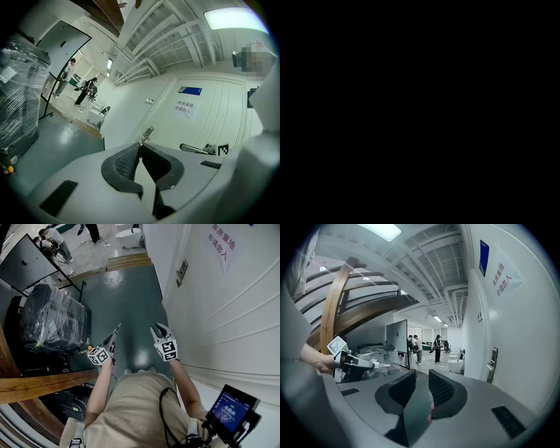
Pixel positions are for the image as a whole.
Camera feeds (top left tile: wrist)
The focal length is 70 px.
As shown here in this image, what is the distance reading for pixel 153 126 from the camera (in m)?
0.808

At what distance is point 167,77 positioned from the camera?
1195 millimetres

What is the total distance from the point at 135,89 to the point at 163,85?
111.9 cm

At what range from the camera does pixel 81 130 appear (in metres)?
1.409

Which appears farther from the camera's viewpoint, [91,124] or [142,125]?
[91,124]

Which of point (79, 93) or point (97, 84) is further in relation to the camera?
point (97, 84)

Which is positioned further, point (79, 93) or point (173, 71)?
point (79, 93)

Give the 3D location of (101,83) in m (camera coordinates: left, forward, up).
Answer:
(3.053, 4.723, 2.276)

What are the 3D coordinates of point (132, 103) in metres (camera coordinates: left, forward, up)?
(0.185, 1.595, 0.183)

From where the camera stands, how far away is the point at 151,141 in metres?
0.708

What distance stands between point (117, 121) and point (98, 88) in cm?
464.1

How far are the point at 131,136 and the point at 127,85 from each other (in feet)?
9.590

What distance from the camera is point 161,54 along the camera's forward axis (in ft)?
4.051

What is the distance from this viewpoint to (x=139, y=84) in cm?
201.3

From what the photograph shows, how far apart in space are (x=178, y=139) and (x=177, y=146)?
0.069 m

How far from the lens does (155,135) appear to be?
72.6 centimetres

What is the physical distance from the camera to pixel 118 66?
2.846m

